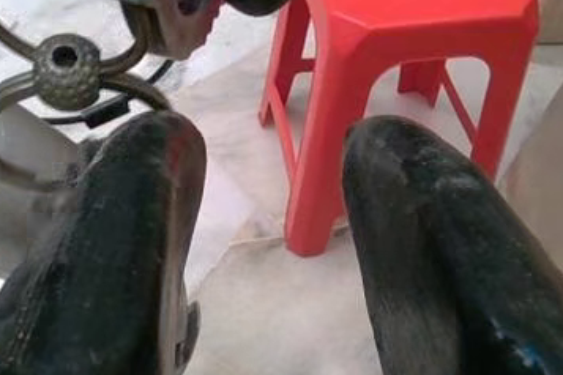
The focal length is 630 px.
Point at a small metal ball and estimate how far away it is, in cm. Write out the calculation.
Location: (67, 59)
Endpoints: (67, 35), (67, 111)
Size in pixels = 111 - 35 = 76 px
Physical size ≈ 1.1 cm
Depth = focal length * physical size / size in pixels = 630 * 1.1 / 76 = 9.1 cm
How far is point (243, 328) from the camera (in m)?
0.92
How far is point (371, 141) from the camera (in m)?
0.09
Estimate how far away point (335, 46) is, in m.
0.72
